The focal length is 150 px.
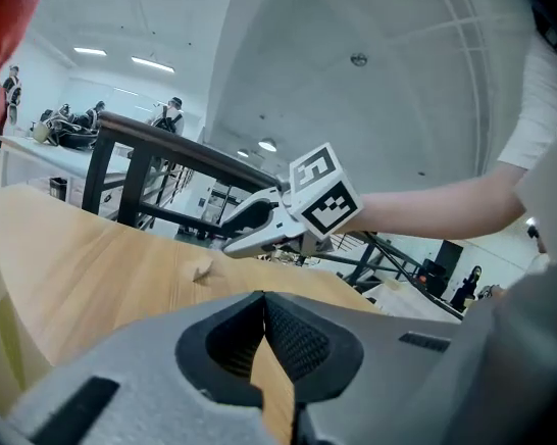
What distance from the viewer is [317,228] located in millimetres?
179

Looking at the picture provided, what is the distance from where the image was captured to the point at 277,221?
0.668 ft

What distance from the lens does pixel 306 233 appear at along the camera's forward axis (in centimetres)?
18.5

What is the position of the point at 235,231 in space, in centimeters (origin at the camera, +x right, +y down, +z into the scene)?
(-7.5, 1.5, 25.9)

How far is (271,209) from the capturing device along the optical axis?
231mm

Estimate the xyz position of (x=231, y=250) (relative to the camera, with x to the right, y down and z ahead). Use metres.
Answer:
(-0.067, 0.041, 0.210)

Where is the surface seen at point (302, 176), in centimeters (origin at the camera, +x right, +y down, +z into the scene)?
(2.9, -5.5, 18.0)

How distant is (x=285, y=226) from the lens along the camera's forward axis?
19.5cm

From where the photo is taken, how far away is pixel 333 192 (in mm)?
157

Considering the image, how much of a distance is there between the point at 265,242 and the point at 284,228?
0.031 metres

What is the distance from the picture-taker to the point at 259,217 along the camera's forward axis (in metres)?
0.257

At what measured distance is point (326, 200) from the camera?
16.1cm

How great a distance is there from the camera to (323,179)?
157mm
